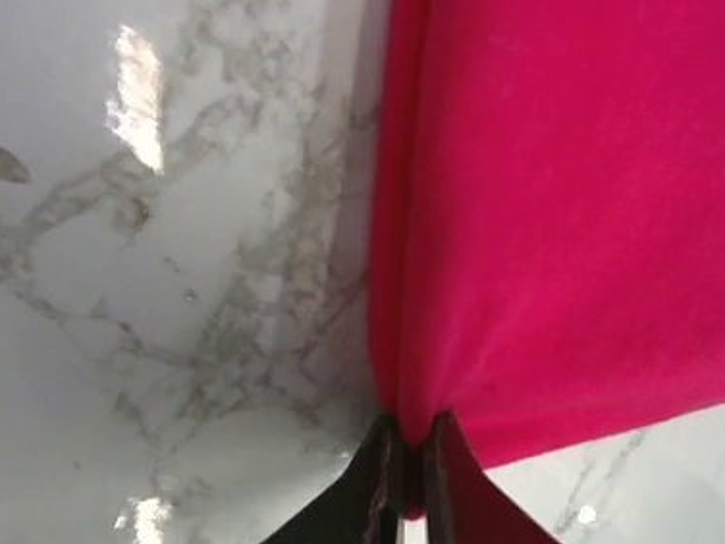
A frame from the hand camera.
Looking at the spot at (x=403, y=365) and the spot at (x=126, y=12), the camera sits closer to the spot at (x=126, y=12).
Between the spot at (x=20, y=6) and the spot at (x=432, y=238), the lens is nearest to the spot at (x=20, y=6).
With the spot at (x=243, y=41) set to zero depth, the spot at (x=486, y=218) sits at 0.026 metres.
The straight-line distance between the spot at (x=486, y=218) and the spot at (x=448, y=12) is 0.035 metres.
Measured from the camera, the spot at (x=448, y=12) is 0.115 metres away.
The distance separating the spot at (x=126, y=12) and the spot at (x=20, y=6) is roughly 0.012 metres.
